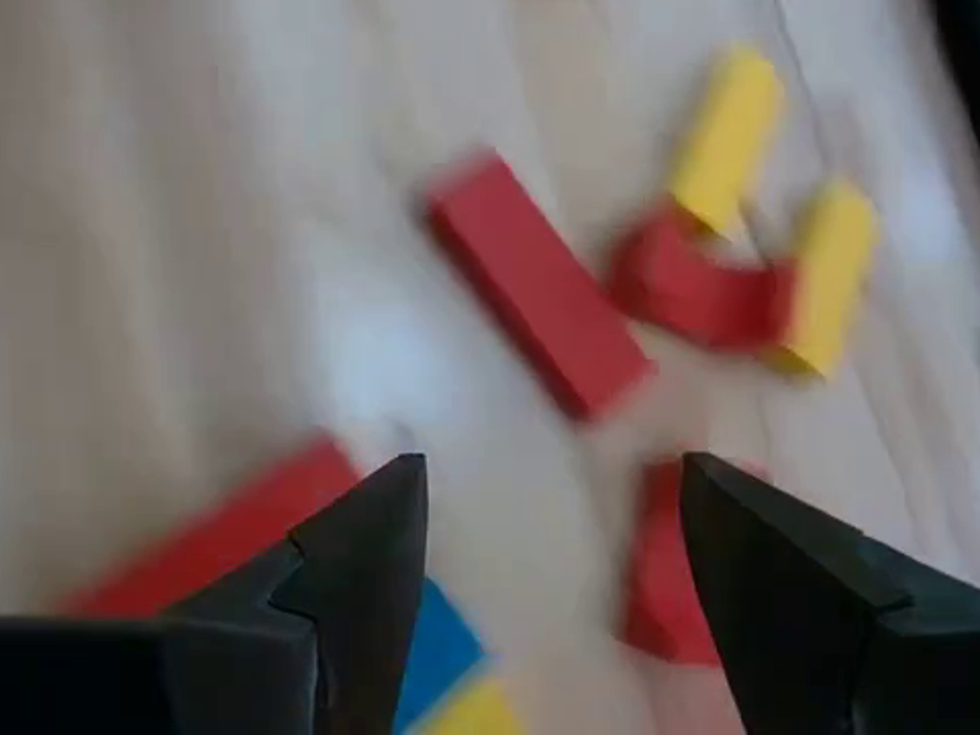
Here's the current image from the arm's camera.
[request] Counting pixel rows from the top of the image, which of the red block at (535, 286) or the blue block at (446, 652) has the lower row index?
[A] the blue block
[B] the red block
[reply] B
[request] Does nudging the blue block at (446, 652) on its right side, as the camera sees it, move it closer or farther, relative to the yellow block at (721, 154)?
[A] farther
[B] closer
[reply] A
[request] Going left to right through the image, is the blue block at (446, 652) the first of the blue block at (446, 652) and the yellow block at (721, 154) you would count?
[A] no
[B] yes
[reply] B
